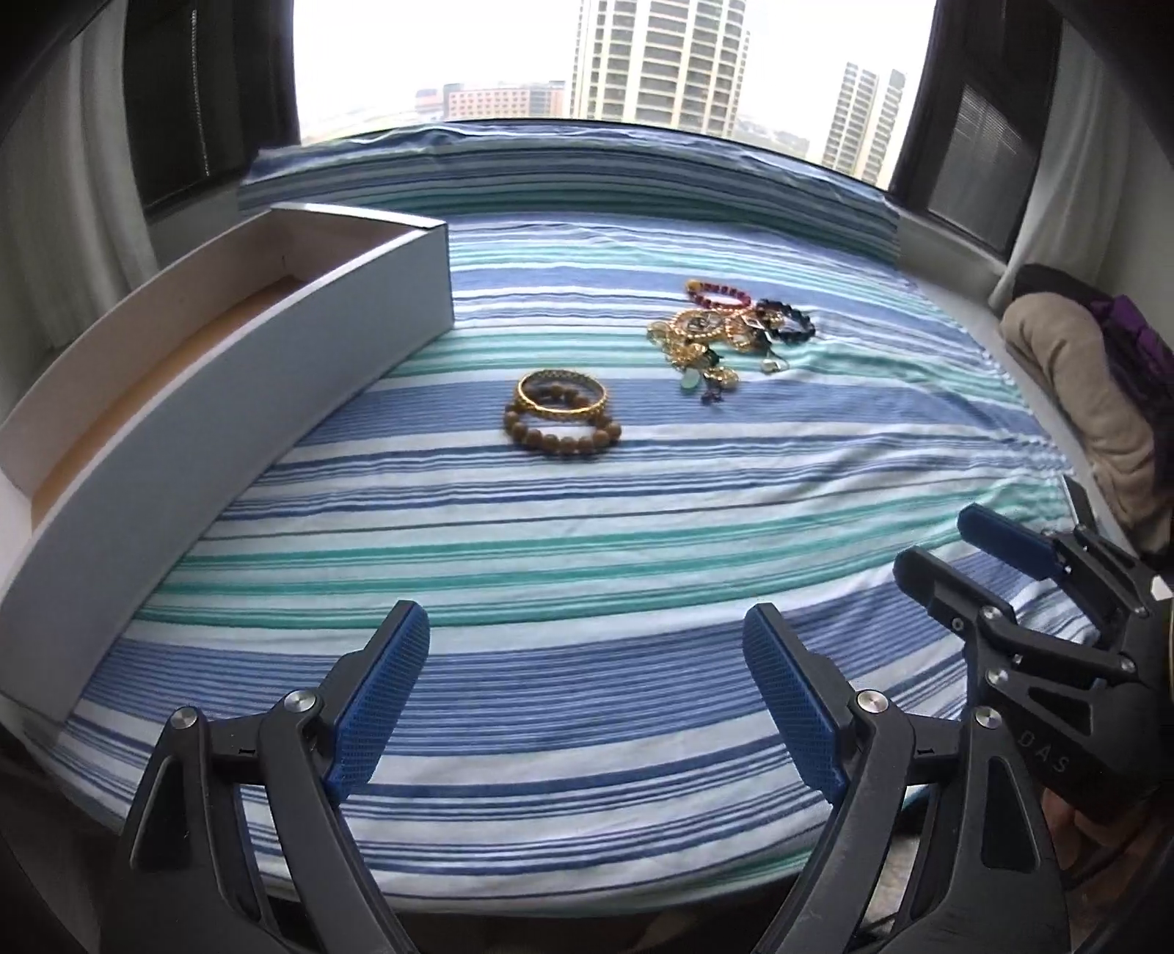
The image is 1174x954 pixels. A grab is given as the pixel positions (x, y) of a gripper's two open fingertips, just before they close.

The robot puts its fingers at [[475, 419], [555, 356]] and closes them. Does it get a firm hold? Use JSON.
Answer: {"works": false, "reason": "slips"}

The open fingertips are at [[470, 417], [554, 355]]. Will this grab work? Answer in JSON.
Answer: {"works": false, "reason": "slips"}

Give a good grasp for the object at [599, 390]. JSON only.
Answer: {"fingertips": [[540, 367], [566, 456]]}

